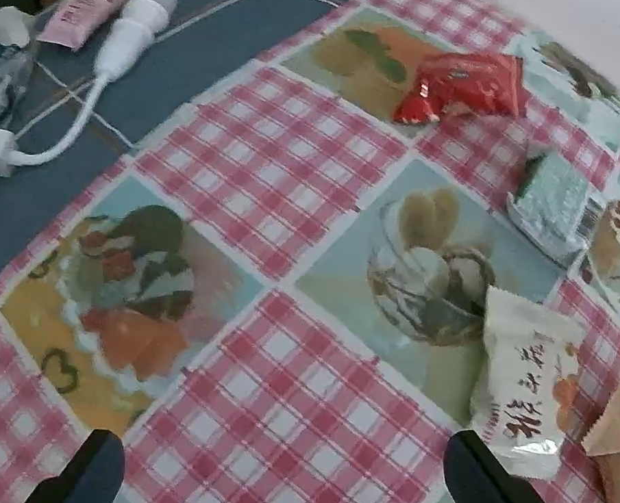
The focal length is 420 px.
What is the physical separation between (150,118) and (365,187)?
0.147 m

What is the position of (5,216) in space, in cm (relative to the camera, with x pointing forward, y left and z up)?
(22.1, 19.6, 3.1)

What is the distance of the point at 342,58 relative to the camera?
29.0 cm

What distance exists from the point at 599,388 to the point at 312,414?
165mm

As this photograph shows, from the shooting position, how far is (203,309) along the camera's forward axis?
199mm

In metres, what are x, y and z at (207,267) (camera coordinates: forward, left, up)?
(0.210, 0.052, -0.007)

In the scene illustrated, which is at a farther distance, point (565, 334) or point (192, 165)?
point (192, 165)

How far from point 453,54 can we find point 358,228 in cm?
13.5

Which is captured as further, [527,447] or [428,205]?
[428,205]

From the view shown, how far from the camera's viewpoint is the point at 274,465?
6.59 inches

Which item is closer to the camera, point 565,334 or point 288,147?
point 565,334

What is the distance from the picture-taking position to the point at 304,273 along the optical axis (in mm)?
211

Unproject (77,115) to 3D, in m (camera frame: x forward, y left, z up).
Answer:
(0.260, 0.164, 0.105)

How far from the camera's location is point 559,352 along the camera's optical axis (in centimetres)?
18.0

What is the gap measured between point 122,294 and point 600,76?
41.5 centimetres

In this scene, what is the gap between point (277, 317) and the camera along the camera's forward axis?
0.654 feet

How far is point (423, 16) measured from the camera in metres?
0.311

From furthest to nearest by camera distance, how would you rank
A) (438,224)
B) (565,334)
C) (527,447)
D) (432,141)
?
(432,141)
(438,224)
(565,334)
(527,447)

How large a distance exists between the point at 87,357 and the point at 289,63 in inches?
9.22

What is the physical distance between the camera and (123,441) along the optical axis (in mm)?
167

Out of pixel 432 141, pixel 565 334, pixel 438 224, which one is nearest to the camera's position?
pixel 565 334

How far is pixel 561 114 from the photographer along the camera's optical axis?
0.883ft

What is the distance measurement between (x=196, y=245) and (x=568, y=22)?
39.8 cm
